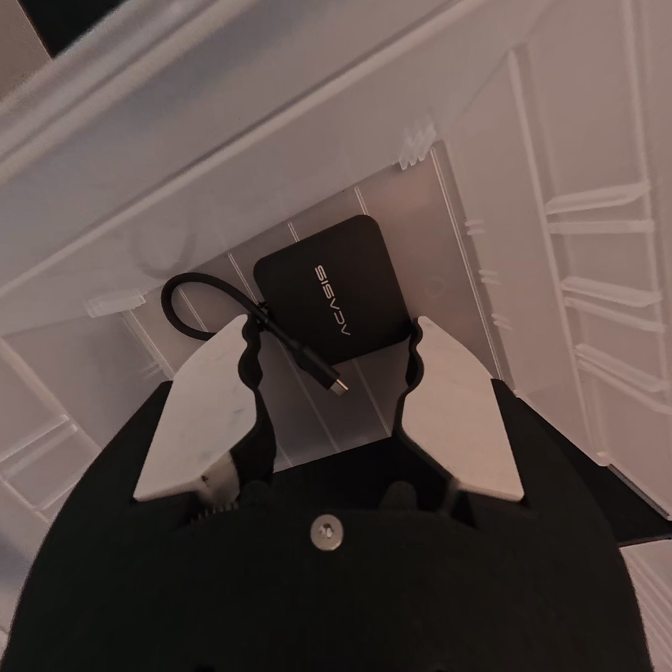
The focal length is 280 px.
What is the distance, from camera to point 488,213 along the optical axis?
0.109 m

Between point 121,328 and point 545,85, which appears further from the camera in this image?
point 121,328

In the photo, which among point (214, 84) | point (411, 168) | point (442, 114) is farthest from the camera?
point (411, 168)

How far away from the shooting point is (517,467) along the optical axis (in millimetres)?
64

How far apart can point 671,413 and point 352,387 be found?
0.120 metres

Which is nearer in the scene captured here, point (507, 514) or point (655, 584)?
point (507, 514)

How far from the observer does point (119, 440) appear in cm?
7.0

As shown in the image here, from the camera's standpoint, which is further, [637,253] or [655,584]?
[655,584]

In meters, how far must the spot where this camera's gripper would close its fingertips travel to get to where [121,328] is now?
0.119

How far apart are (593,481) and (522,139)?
0.447ft

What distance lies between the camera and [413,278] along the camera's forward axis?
0.140m

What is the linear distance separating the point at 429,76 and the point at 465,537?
0.098 meters

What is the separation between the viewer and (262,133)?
0.063 metres

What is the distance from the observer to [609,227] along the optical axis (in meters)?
0.063

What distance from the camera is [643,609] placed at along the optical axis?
13.3 cm

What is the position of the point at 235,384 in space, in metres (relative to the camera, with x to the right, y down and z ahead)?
(-0.031, 0.015, 0.086)

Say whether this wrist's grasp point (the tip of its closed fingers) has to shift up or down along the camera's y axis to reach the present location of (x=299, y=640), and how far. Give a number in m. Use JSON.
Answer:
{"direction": "down", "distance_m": 0.051}

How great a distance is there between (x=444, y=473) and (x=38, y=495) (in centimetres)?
14.4

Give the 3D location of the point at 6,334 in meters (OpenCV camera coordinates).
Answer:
(-0.129, 0.000, 0.111)

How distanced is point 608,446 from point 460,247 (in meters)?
0.094

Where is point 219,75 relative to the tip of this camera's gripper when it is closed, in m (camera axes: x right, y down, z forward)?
(-0.018, -0.032, -0.099)

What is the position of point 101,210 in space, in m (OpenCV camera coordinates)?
(-0.056, -0.030, 0.067)

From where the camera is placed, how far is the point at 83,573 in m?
0.048

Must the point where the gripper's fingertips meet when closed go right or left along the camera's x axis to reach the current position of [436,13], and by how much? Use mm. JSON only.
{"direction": "right", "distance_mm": 18}

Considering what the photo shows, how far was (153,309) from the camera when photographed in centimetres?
15.6

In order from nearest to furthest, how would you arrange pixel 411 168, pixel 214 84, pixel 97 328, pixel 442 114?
pixel 214 84, pixel 442 114, pixel 411 168, pixel 97 328

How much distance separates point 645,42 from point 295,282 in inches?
4.47
